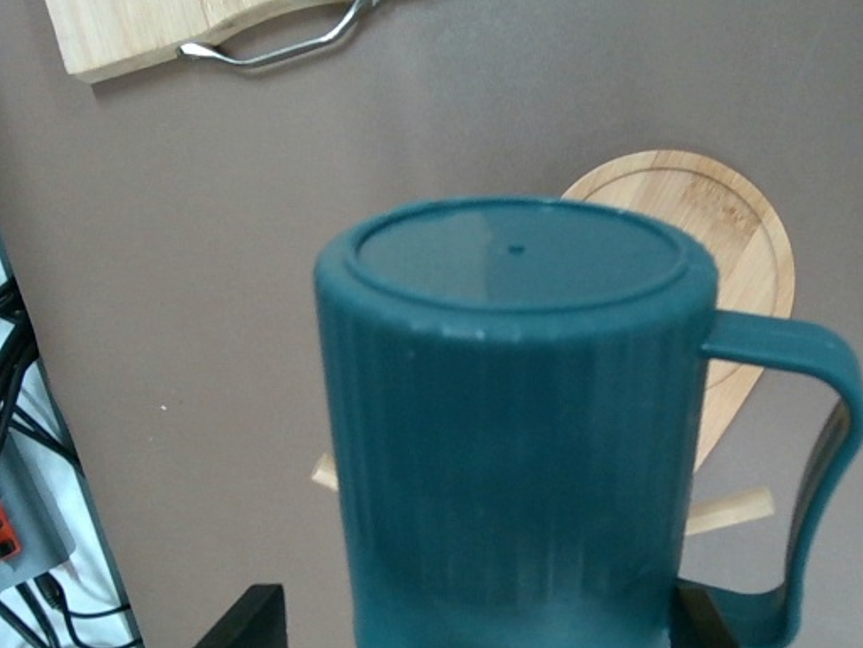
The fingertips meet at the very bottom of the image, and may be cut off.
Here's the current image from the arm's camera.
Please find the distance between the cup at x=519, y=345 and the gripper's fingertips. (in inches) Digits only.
3.8
